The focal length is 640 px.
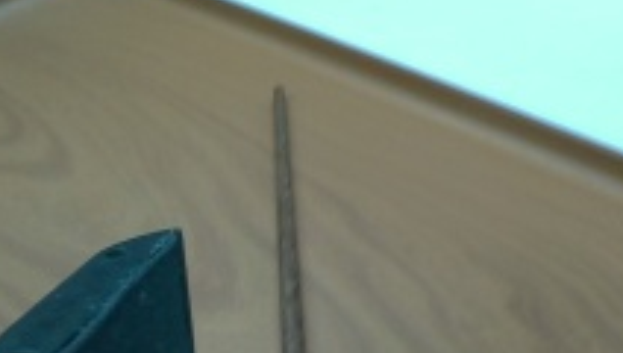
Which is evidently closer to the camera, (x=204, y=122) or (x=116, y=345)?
(x=116, y=345)

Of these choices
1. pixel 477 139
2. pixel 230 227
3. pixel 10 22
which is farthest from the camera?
pixel 10 22

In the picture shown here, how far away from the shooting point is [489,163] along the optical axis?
0.790 feet

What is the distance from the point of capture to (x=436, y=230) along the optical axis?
0.713 feet

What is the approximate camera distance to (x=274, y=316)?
19.7 centimetres

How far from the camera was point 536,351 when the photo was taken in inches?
6.94

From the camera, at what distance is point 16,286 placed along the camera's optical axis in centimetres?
21.8

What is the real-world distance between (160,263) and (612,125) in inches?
8.84

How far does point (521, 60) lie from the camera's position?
299 millimetres

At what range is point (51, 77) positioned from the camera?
12.51 inches

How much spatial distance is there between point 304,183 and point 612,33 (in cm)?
18.4

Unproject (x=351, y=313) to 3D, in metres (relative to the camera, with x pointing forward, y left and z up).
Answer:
(0.194, -0.013, -0.042)

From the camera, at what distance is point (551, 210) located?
0.717ft

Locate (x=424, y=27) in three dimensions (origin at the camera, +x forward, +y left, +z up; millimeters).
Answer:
(330, -59, 76)

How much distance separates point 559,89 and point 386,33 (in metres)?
0.094

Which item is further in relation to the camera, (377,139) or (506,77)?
(506,77)

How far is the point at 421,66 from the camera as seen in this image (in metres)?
0.302

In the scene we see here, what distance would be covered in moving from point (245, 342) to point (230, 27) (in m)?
0.193

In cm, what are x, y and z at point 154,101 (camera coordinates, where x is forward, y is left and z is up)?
(29.5, 6.7, 3.2)

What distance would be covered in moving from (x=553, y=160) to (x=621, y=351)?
86 mm

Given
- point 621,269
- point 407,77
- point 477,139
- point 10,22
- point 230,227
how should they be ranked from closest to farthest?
point 621,269 → point 230,227 → point 477,139 → point 407,77 → point 10,22

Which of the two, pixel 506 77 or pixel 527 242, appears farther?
pixel 506 77

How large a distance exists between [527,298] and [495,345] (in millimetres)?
21
